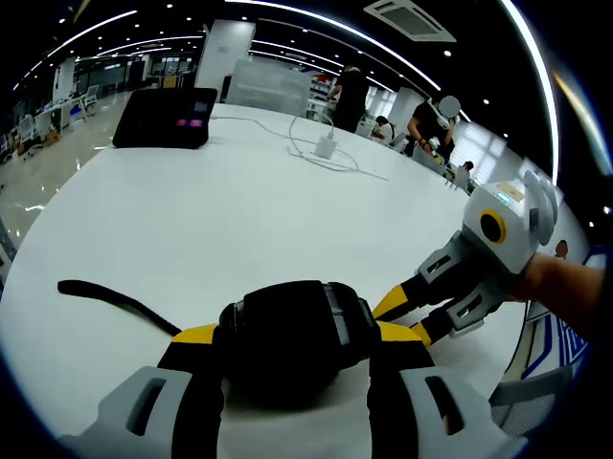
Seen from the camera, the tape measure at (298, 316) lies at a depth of 7.7 centimetres.
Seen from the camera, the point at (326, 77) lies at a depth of 498.4 centimetres.
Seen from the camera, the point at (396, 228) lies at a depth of 33.8 centimetres.
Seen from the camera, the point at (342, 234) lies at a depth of 27.2 centimetres.
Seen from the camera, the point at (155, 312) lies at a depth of 12.2 centimetres.
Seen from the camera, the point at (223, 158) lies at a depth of 34.2 centimetres.
